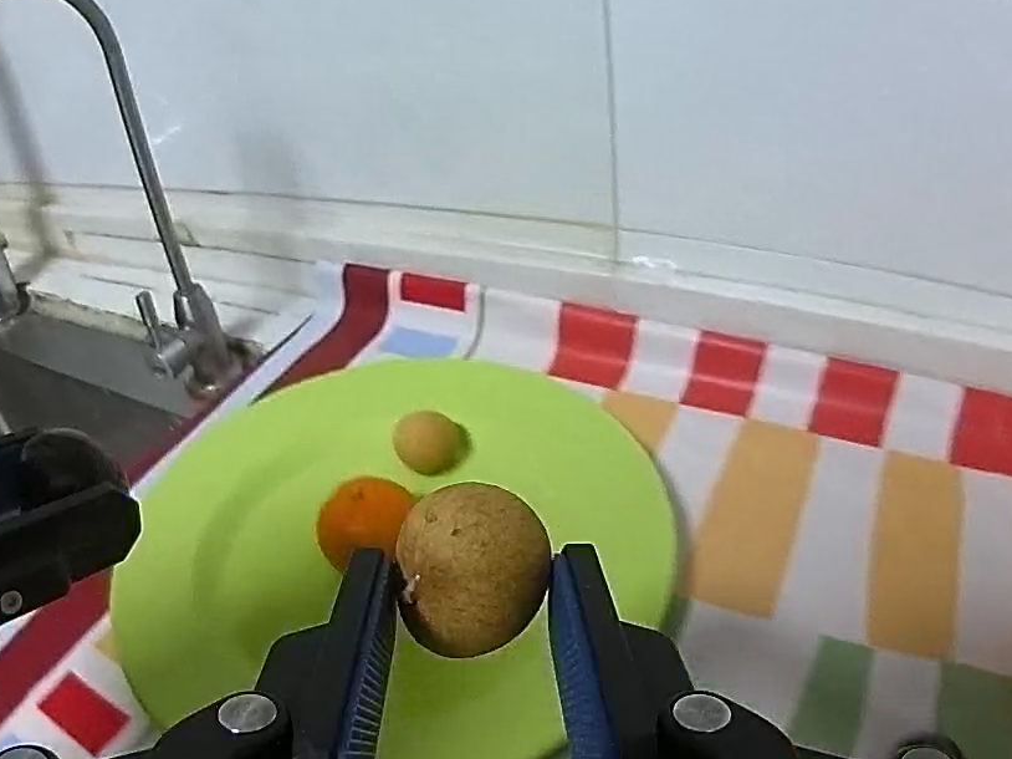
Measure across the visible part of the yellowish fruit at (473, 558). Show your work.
Physical span ≈ 2.7 cm
Opposite edges: (467, 482), (482, 653)
Span in pixels = sqrt((482 - 467)^2 + (653 - 482)^2) = 172 px
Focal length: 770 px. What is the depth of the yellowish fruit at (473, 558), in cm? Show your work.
Depth = focal length * physical span / span in pixels = 770 * 2.7 / 172 = 12.1 cm
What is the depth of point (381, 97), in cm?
39.1
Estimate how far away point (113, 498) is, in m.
0.152
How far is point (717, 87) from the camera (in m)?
0.308
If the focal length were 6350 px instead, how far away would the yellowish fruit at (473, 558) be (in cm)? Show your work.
Depth = focal length * physical span / span in pixels = 6350 * 2.7 / 172 = 99.7 cm
